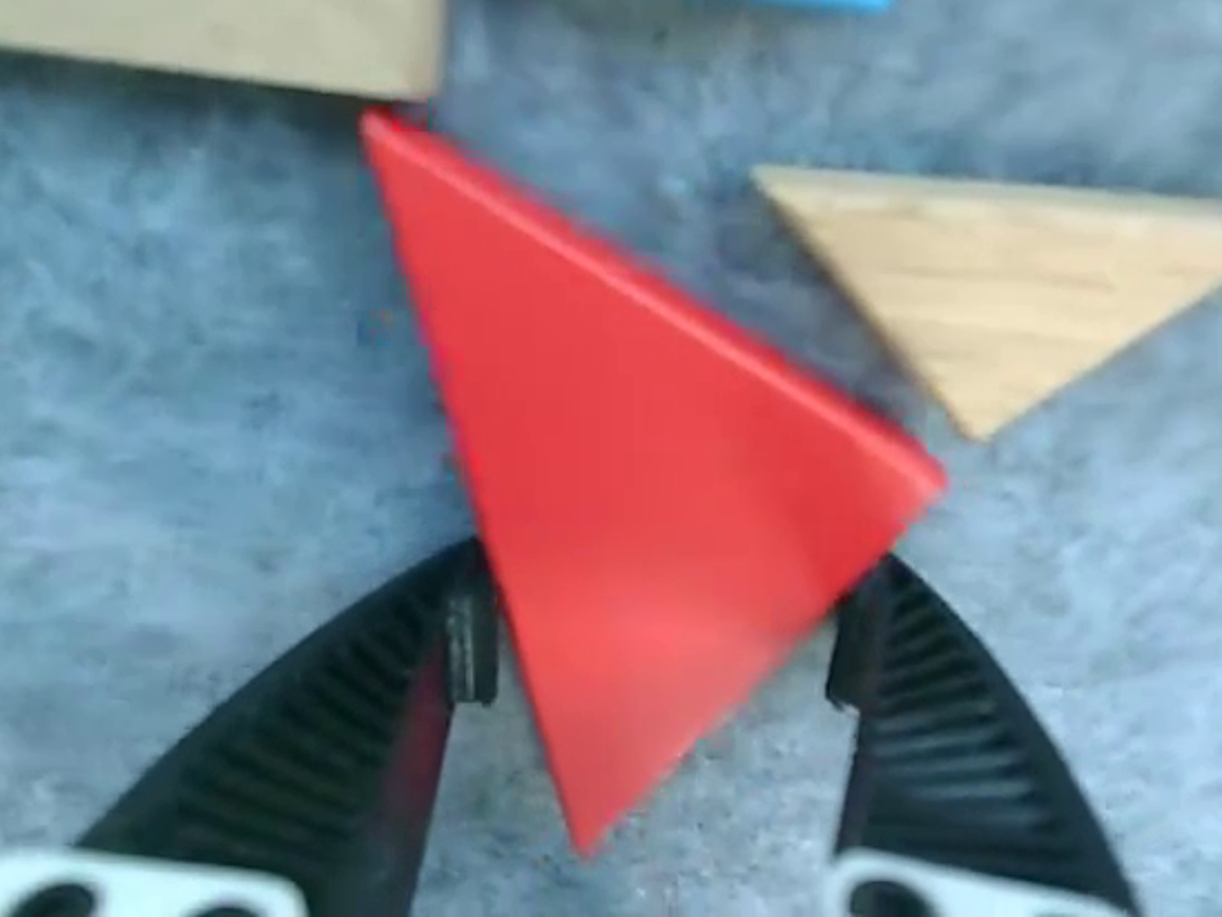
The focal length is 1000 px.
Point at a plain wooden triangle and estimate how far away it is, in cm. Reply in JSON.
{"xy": [1015, 282], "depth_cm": 8.9}
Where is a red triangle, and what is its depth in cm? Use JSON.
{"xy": [636, 494], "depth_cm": 9.8}
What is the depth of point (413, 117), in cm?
9.1
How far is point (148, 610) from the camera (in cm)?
11.8
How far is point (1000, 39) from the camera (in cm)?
8.7
